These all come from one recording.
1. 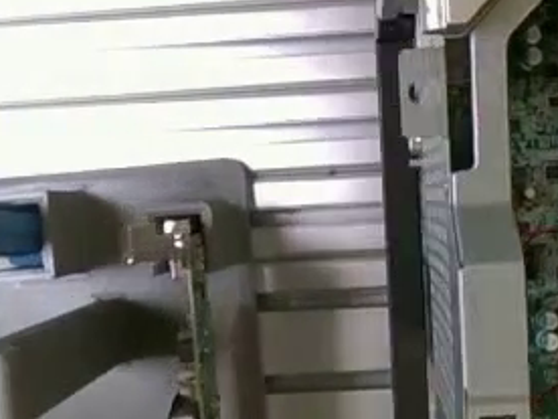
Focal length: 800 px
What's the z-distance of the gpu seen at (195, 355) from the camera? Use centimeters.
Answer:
29.7 centimetres.
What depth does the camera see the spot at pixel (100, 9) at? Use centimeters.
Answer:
39.0 centimetres.
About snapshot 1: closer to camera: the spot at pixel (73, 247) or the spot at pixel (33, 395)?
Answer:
The spot at pixel (33, 395).
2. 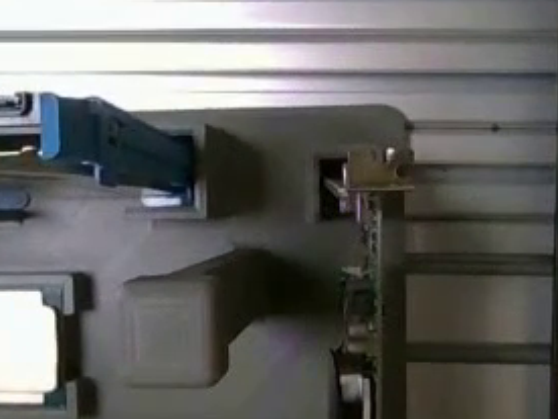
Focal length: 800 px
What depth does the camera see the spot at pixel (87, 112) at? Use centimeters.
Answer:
20.6 centimetres.
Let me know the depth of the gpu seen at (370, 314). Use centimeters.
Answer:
28.3 centimetres.
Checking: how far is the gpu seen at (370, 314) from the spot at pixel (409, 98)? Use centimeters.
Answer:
11.3 centimetres.
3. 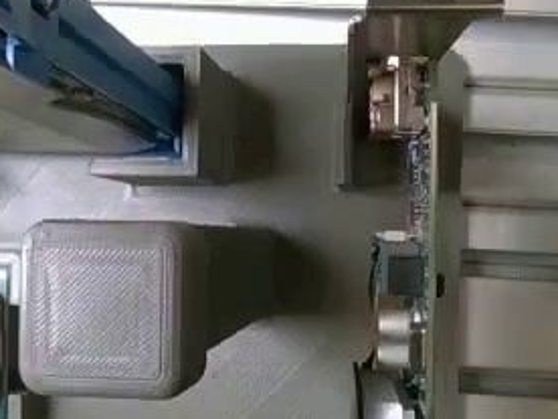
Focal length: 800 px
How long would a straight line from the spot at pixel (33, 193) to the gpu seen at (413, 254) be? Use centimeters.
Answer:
16.5 centimetres.
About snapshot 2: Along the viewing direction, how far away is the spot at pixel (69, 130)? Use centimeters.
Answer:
19.9 centimetres.
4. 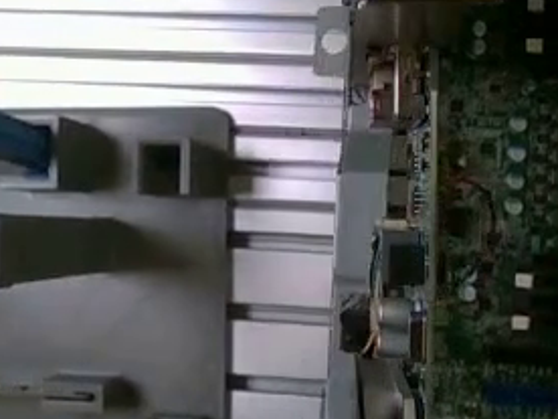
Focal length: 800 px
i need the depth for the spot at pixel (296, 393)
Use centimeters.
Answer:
43.6 centimetres.
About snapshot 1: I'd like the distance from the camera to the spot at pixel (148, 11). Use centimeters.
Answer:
38.7 centimetres.
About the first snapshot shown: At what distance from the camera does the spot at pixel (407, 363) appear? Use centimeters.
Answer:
35.5 centimetres.
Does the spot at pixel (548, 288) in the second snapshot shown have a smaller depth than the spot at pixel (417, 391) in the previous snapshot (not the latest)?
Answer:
Nope.
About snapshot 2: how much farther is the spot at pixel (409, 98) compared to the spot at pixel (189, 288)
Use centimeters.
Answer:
13.9 centimetres.
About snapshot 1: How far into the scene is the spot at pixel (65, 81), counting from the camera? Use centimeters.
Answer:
39.2 centimetres.
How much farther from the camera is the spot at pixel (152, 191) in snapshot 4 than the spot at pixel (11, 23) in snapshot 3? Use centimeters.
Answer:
27.9 centimetres.
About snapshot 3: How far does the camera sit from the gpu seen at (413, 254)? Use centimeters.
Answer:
15.8 centimetres.
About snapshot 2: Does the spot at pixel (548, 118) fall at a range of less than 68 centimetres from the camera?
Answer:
Yep.
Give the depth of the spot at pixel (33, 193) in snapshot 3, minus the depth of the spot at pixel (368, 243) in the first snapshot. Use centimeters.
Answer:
-9.5 centimetres.
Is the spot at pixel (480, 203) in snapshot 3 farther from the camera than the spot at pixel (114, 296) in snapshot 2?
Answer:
Nope.
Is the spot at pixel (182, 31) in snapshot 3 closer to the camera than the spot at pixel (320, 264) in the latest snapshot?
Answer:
Yep.
